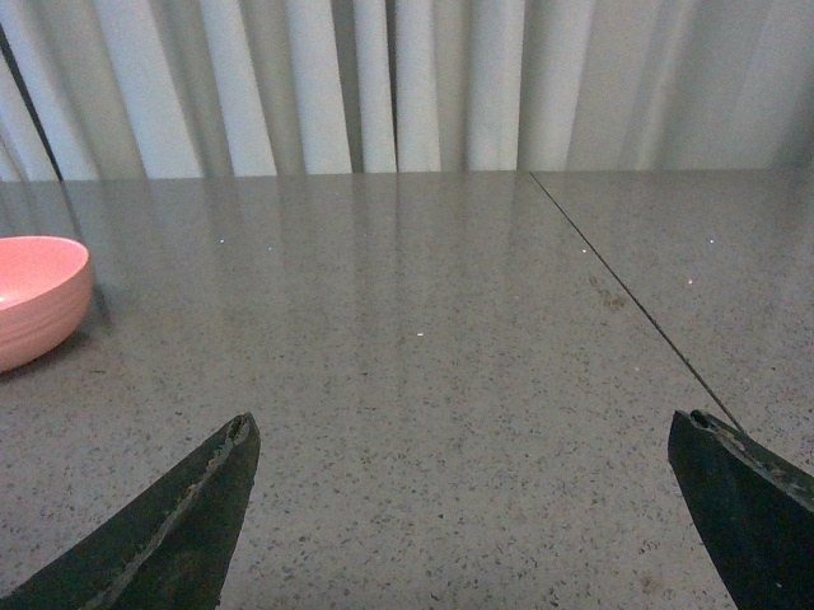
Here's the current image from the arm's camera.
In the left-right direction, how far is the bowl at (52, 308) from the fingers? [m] Left 0.226 m.
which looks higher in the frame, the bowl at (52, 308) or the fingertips The bowl at (52, 308).
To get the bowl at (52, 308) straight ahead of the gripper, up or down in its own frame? Down.
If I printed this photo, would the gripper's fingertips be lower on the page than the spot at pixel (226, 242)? Yes.
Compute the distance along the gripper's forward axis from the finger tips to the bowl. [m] 0.190 m.
